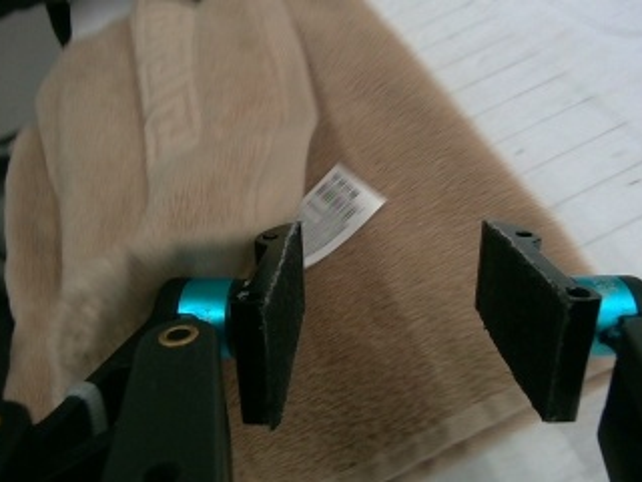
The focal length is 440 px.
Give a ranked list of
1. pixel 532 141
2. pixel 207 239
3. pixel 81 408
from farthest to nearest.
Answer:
pixel 532 141 > pixel 207 239 > pixel 81 408

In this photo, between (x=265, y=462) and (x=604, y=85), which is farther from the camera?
(x=604, y=85)

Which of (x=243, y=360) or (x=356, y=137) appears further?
(x=356, y=137)

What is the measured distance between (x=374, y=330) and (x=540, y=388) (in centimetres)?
8.3

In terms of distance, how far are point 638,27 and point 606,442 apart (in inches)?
8.49

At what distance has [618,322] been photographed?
71 millimetres

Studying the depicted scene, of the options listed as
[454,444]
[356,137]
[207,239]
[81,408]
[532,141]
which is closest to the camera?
[81,408]

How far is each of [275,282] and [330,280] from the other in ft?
0.293

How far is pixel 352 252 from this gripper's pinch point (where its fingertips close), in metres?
0.064

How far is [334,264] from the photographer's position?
6.87 inches

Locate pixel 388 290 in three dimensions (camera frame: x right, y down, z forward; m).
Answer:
(0.025, 0.018, 0.163)

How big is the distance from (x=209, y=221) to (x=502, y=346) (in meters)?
0.109

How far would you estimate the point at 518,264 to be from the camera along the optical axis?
85 mm

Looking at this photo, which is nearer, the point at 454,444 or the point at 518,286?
the point at 518,286

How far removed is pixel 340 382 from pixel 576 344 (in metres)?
0.093

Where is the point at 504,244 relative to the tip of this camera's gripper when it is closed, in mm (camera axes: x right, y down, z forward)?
(24, -6, -20)

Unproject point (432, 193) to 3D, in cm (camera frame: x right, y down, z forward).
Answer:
(4.7, -2.0, 18.0)

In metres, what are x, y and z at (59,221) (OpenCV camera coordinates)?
(-0.136, -0.010, 0.234)

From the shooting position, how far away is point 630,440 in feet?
0.206

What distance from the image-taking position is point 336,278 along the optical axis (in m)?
0.171

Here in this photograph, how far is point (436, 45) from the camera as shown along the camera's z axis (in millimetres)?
228

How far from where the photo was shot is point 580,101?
0.606 ft

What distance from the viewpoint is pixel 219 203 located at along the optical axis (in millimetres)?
164

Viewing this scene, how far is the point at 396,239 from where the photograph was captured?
173 mm

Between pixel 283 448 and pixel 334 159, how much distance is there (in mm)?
123

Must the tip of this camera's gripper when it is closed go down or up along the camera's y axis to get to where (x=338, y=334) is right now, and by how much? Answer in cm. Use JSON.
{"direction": "down", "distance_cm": 2.8}

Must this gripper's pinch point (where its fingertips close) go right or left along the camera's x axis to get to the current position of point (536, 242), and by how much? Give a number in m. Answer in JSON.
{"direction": "right", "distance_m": 0.031}
